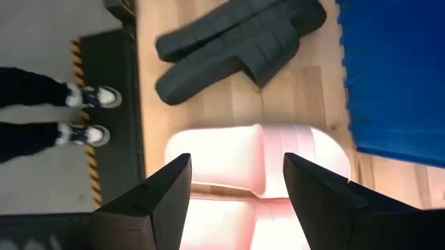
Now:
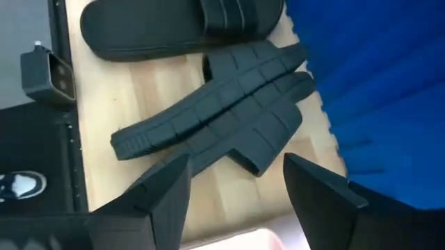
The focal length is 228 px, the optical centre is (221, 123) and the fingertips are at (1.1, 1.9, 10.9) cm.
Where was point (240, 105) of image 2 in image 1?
[246, 22]
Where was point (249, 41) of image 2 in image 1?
out of view
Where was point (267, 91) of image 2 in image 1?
[271, 12]
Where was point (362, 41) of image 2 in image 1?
out of view
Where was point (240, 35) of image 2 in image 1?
out of view
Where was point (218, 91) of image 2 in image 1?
[231, 10]
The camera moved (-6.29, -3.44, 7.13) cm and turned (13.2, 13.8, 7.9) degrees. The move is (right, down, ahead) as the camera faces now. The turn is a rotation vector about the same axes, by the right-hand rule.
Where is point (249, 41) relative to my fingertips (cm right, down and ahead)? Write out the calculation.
Match in image 1: out of view, so can't triangulate
Estimated depth ≈ 30.7 cm
Right of the camera = (x - centre x) * depth / focal length = (249 - 221) * 30.7 / 228 = 3.8 cm
Down from the camera = (y - centre y) * depth / focal length = (41 - 123) * 30.7 / 228 = -11.0 cm
Offset = (right, down, depth) - fingertips = (3.8, -11.0, 30.7) - (1.1, 1.9, 10.9) = (2.7, -12.9, 19.8) cm
Would closing now pinch that exact spot? no
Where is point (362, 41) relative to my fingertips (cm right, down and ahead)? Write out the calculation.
Match in image 1: out of view, so can't triangulate
Estimated depth ≈ 22.7 cm
Right of the camera ≈ 14.2 cm
Down from the camera ≈ -8.3 cm
Offset = (right, down, depth) - fingertips = (14.2, -8.3, 22.7) - (1.1, 1.9, 10.9) = (13.1, -10.2, 11.8) cm
Would closing now pinch that exact spot? no
